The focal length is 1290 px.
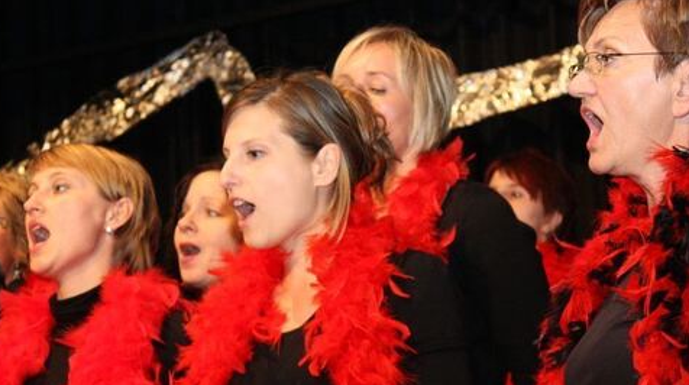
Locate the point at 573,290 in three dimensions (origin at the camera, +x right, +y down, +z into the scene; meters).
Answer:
(0.35, 0.15, 1.97)

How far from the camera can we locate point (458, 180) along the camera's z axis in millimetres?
2691

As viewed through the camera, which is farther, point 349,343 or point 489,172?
point 489,172

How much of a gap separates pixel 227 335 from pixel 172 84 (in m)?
2.58

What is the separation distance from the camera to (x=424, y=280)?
2117 millimetres

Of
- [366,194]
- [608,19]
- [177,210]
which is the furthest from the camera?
[177,210]

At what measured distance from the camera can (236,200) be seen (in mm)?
2266

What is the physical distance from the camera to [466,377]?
204cm

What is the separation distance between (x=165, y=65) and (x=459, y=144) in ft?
7.34

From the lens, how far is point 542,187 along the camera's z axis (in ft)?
12.2

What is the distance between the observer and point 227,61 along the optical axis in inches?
179

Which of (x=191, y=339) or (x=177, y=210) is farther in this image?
(x=177, y=210)

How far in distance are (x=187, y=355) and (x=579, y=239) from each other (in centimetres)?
179

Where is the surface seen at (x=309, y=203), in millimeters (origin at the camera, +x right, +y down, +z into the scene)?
(-63, 19, 2270)

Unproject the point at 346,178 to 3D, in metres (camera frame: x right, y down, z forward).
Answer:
(0.00, -0.02, 2.29)

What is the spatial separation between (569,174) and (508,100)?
0.30 meters

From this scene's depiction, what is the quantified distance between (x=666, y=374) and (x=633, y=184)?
453 mm

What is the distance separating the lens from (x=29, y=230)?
285 cm

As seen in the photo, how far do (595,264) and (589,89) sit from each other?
0.88 ft

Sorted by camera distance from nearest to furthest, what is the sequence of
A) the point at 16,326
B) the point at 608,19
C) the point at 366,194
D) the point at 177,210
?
the point at 608,19, the point at 366,194, the point at 16,326, the point at 177,210

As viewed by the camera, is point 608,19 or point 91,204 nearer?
point 608,19

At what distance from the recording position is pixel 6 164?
516 cm

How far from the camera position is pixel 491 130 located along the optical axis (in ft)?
13.6
